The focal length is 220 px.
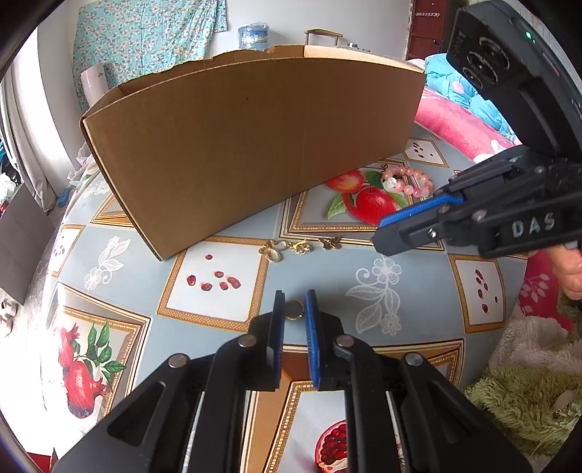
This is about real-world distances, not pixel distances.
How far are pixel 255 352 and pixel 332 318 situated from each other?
39mm

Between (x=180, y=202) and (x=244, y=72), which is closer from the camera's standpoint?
(x=244, y=72)

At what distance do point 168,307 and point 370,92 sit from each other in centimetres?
22.0

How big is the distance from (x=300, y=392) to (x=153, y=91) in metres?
0.16

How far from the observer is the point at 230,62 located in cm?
23.2

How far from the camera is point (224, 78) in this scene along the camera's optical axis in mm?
83

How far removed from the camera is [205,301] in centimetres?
13.2

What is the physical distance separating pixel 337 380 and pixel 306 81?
15.3 cm

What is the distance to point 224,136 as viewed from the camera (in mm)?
110

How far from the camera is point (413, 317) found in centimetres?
12.4

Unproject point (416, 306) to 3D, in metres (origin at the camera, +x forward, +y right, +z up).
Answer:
(0.129, 0.083, -0.041)

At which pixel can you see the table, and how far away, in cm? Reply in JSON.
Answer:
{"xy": [327, 269], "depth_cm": 14.7}

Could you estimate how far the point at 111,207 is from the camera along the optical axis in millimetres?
184

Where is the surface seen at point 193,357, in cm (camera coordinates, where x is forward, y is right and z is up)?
(10.9, -5.7, -6.5)

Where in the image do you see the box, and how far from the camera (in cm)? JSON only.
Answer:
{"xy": [251, 146], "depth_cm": 12.6}

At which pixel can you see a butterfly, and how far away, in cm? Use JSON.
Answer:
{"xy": [330, 243], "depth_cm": 16.0}

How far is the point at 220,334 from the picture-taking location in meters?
0.12

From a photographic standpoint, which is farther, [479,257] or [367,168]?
[367,168]

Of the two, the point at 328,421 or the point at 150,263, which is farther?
the point at 150,263

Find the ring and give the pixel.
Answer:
(294,310)

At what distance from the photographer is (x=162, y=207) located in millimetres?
118
